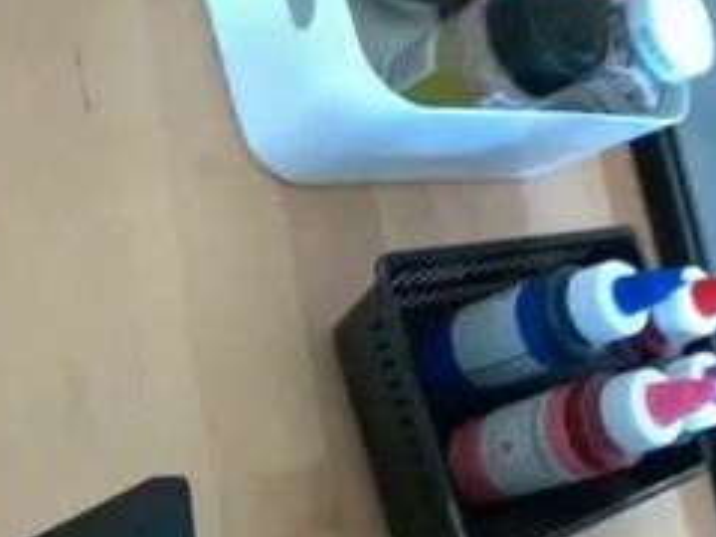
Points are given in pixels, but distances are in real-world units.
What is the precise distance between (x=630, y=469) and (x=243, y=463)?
0.522 feet

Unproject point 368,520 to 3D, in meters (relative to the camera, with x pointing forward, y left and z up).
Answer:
(0.357, -0.004, -0.094)

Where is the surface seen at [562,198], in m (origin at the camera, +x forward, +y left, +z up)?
(0.490, -0.104, 0.035)

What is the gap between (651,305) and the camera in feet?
1.06

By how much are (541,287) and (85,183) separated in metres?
0.16

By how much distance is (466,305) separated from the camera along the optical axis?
1.311 feet

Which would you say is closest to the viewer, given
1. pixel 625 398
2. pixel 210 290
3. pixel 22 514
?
pixel 22 514

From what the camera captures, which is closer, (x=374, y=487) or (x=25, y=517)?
(x=25, y=517)

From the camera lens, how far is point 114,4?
1.202ft

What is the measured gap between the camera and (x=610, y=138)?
16.72 inches

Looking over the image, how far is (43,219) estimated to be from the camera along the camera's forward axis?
1.055 feet

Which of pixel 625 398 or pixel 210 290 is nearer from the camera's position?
pixel 625 398

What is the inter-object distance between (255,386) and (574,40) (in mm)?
165

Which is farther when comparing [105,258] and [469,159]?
[469,159]

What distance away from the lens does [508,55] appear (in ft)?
1.13

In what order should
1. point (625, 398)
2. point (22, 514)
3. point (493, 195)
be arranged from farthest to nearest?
point (493, 195), point (625, 398), point (22, 514)

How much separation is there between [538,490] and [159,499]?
0.948 ft

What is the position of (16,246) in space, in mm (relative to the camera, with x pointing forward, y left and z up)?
(313, 106, 6)

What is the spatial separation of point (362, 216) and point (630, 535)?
198 millimetres

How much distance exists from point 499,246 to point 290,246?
0.262 feet

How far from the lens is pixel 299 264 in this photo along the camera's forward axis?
14.86 inches

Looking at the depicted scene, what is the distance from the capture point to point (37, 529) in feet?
0.94

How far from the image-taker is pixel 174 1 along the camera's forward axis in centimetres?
38.2
